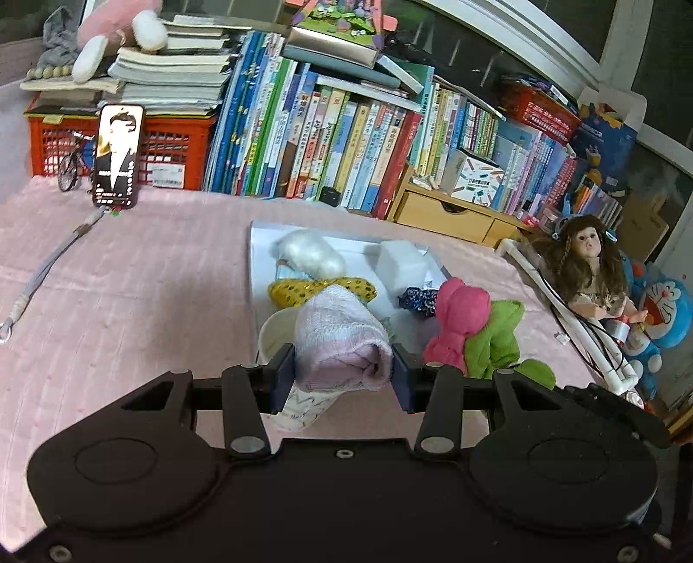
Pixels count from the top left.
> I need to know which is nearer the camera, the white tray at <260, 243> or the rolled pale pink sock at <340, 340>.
Pretty sure it's the rolled pale pink sock.
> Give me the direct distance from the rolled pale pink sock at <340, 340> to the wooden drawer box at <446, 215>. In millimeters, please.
It's about 597 millimeters.
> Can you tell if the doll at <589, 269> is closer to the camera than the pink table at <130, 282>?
nope
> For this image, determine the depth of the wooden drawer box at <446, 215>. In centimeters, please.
It's 66.1 centimeters away.
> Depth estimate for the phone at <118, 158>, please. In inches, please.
Somewhere near 15.0 inches.
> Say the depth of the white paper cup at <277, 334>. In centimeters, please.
The white paper cup at <277, 334> sits about 22.8 centimeters away.
